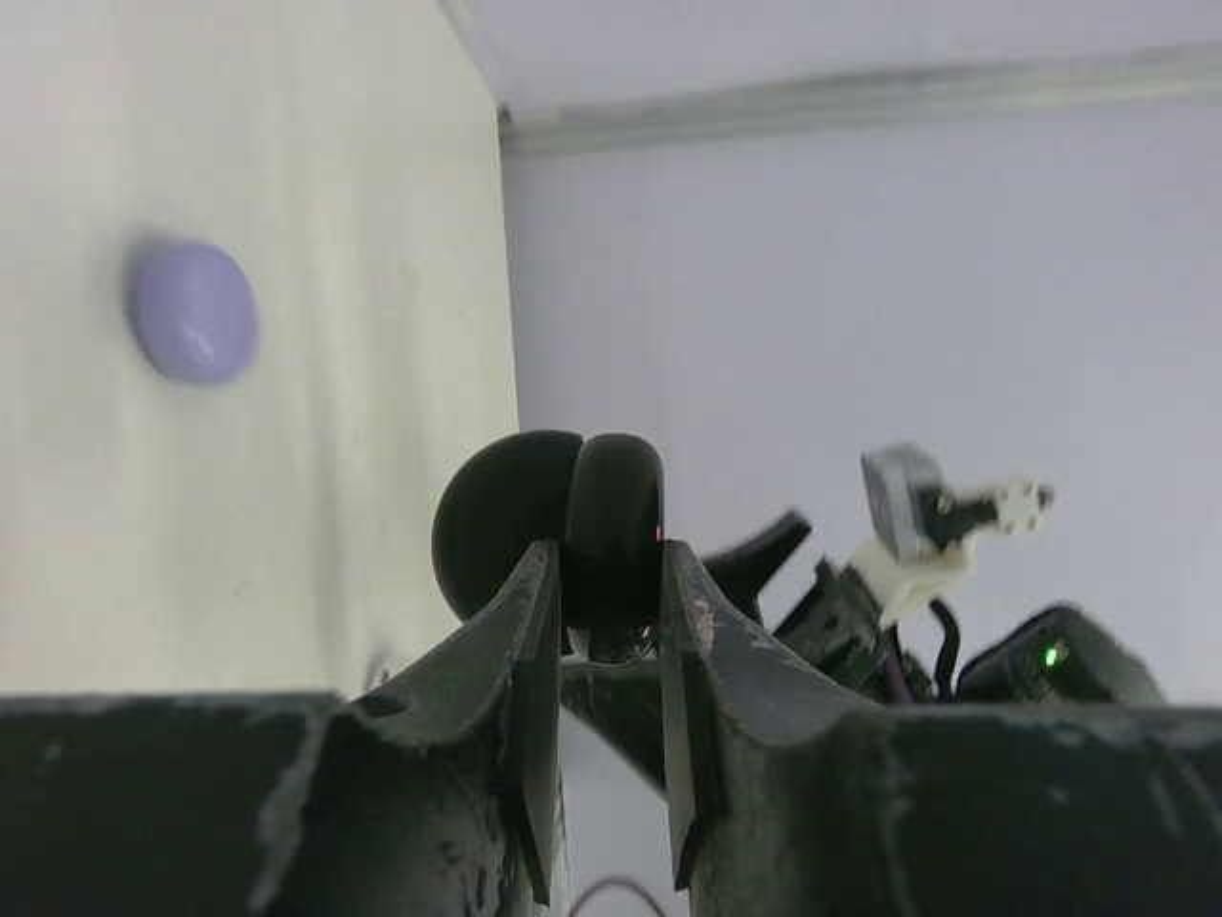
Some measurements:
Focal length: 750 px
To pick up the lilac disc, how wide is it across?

Around 4.0cm across.

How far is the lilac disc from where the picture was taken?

It's 23.6cm away.

